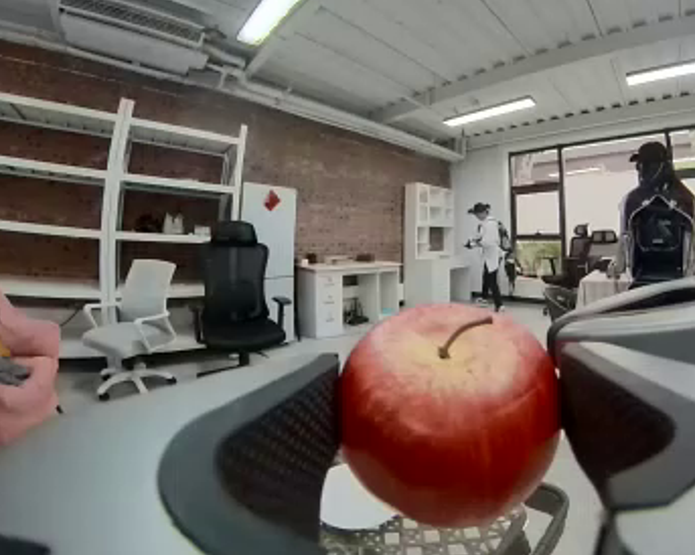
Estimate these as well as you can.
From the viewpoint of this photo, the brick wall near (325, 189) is 3.11 meters away.
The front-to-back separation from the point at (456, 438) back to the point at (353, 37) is 1.79 meters.
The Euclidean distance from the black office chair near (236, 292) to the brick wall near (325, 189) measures 1.55 meters.
